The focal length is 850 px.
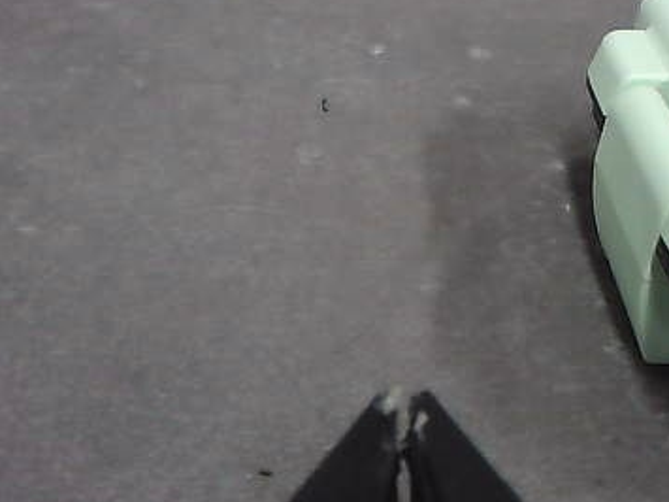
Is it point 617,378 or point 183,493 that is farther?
point 617,378

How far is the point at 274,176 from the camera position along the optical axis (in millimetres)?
400

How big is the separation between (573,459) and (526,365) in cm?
4.3

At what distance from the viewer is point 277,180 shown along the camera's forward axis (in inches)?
15.61

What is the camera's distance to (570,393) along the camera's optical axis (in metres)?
0.29

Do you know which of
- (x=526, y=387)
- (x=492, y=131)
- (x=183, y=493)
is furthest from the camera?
(x=492, y=131)

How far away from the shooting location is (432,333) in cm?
31.2

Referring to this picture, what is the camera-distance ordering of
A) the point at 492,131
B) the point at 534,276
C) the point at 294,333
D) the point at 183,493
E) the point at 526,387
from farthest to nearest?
the point at 492,131
the point at 534,276
the point at 294,333
the point at 526,387
the point at 183,493

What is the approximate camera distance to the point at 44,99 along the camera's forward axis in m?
0.46

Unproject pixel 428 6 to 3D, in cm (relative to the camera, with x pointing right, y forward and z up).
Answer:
(6.5, 58.6, 17.0)

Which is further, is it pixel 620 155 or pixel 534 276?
pixel 534 276

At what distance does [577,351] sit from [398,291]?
0.07 m

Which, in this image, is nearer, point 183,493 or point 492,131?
point 183,493

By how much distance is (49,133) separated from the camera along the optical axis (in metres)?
0.43

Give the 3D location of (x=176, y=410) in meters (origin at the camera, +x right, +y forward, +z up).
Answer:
(-0.050, 0.282, -0.051)

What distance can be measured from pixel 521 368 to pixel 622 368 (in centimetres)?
3.6

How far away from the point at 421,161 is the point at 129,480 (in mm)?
215

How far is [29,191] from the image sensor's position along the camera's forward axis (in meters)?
0.39

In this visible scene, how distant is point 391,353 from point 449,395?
0.03 m

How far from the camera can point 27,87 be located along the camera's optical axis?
0.47 metres

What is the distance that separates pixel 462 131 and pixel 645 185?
0.17 metres

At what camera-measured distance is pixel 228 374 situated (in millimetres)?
295

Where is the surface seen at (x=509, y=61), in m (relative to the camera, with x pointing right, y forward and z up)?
(0.107, 0.513, 0.116)
